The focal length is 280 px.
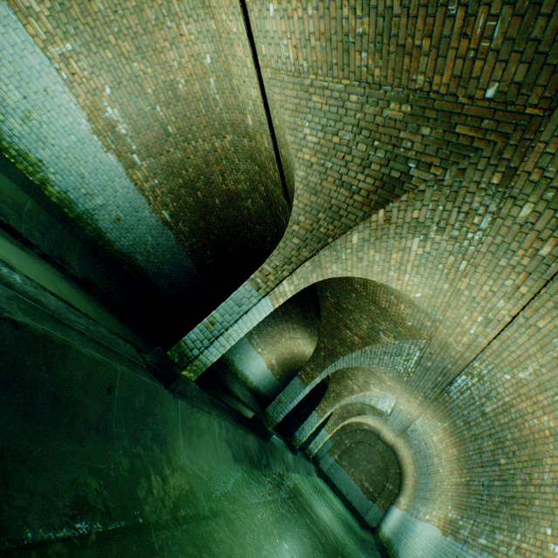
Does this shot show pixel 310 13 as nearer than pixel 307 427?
Yes

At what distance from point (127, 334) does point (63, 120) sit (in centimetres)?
445

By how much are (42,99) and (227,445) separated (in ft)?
23.3

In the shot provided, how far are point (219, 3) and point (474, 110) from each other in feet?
13.7

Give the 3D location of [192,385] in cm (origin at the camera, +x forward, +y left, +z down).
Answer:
(403, 125, 154)

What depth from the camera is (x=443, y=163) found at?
332 centimetres

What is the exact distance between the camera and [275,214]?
7.84 meters

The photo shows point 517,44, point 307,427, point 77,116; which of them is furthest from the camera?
point 307,427

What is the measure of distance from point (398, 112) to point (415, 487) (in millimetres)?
15925

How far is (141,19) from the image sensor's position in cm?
506

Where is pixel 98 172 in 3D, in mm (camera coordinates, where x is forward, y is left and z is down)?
(6281, 4053, -2405)

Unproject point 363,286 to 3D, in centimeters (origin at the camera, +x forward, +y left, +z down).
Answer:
(713, -215, 19)

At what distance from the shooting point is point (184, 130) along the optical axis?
6.62 m

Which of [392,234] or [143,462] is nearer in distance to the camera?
[143,462]

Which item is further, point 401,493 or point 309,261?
point 401,493

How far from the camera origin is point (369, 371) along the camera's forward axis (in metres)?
11.2

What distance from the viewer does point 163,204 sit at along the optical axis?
7.64m

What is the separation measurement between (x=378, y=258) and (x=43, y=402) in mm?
4568

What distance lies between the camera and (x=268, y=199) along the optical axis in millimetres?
7559

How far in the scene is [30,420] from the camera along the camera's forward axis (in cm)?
181

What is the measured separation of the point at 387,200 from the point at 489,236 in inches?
53.3

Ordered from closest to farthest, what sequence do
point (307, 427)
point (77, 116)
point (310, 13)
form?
point (310, 13) → point (77, 116) → point (307, 427)

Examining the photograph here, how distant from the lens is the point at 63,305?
285 centimetres
